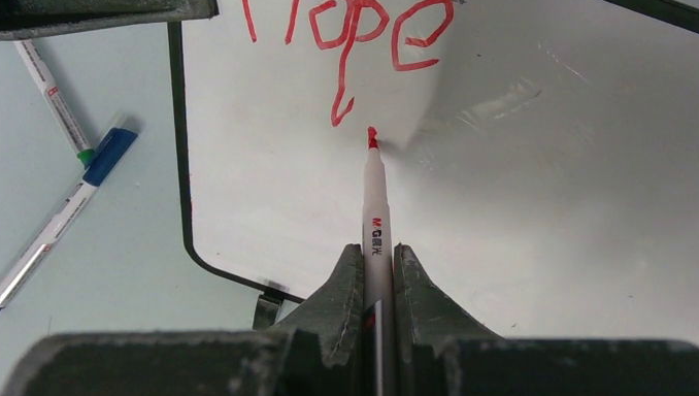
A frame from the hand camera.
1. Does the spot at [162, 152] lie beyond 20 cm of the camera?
Yes
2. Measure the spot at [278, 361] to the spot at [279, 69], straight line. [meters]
0.160 m
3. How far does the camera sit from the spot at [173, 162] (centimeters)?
It's roughly 30.4 cm from the lens.
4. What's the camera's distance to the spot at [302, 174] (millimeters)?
210 mm from the camera.
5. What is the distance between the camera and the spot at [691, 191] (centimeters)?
It's 16.0 cm away.
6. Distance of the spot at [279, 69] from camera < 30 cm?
Yes
